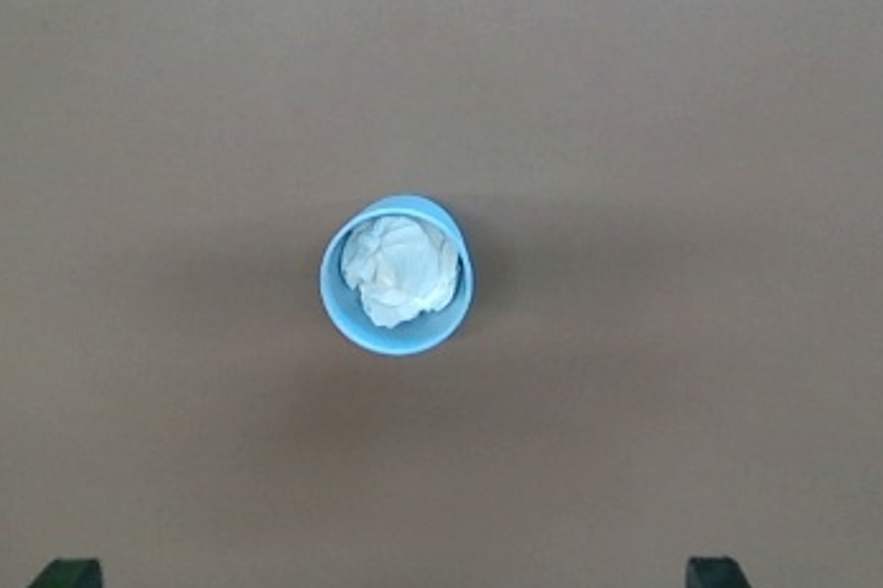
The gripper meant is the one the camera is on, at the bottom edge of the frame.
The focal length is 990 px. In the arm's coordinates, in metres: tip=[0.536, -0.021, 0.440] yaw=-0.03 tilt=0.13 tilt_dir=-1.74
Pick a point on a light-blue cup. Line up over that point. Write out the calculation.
Light-blue cup: at (428, 329)
Spot straight below the gripper: (456, 153)
Error right in the image ~ -0.015 m
Error up in the image ~ -0.085 m
Image right, in the arm's axes = (cos(yaw), sin(yaw)) = (cos(-0.03), sin(-0.03)) = (1.000, -0.030)
Image up, in the arm's axes = (-sin(yaw), cos(yaw)) = (0.030, 1.000)
Move = error right * image right + error up * image up = -0.015 * (1.000, -0.030) + (-0.085) * (0.030, 1.000) = (-0.018, -0.085) m
Target = tip + move = (0.536, -0.021) + (-0.018, -0.085) = (0.518, -0.106) m
Length of the move = sqrt((-0.018)**2 + (-0.085)**2) = 0.087 m
Lined up to begin with (within 0.02 m)? 0.087 >= 0.02, so no
